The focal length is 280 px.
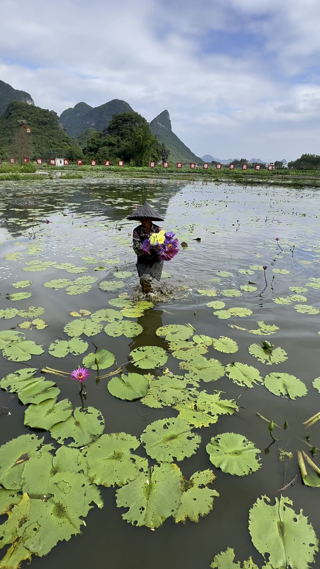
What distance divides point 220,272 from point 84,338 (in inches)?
111

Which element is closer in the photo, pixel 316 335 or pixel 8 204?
pixel 316 335

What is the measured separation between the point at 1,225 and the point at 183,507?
8565mm

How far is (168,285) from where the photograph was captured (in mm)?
4297

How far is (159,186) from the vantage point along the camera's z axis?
2161cm

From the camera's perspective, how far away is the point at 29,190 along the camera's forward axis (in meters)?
16.6

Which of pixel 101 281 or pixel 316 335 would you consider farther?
pixel 101 281

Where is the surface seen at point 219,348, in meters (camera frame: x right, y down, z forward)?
(0.59, 0.63, 2.74)

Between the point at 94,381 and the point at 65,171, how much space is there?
38.8 metres

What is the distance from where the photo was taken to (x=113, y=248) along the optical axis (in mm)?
6234

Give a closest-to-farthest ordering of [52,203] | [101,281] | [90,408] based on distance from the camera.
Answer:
[90,408] → [101,281] → [52,203]

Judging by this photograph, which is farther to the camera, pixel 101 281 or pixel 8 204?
pixel 8 204

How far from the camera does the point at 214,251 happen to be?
6.13 metres

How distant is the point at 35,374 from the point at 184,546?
1.65m

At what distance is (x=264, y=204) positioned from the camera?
544 inches

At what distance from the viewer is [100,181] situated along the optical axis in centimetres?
2478

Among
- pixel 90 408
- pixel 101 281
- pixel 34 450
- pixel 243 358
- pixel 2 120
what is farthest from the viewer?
pixel 2 120

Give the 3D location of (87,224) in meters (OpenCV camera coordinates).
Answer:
(-2.19, -1.81, 8.37)

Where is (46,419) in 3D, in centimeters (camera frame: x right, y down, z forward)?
(-79, 94, 192)

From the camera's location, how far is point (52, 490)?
4.90 ft

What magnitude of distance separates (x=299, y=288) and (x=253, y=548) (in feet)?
11.4

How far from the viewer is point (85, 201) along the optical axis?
42.8ft

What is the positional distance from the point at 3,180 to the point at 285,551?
26.0 m
